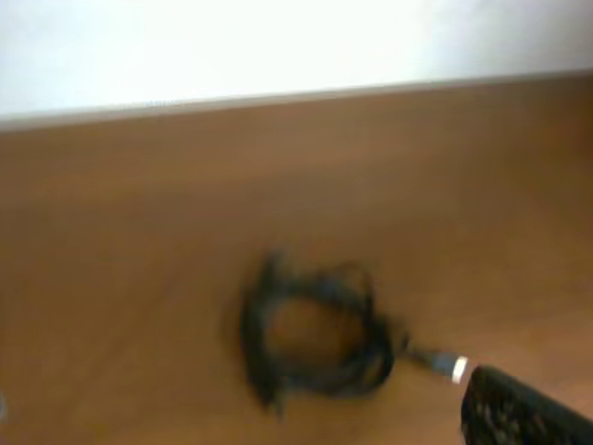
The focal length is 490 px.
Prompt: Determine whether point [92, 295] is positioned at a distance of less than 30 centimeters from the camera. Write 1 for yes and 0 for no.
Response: 0

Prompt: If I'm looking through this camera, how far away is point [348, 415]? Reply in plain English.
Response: Somewhere near 45 centimeters.

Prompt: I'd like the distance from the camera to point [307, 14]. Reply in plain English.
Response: Somewhere near 62 centimeters.

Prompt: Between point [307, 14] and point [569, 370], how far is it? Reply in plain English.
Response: The distance is about 50 centimeters.

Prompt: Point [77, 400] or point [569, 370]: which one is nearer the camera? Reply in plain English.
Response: Point [77, 400], I think.

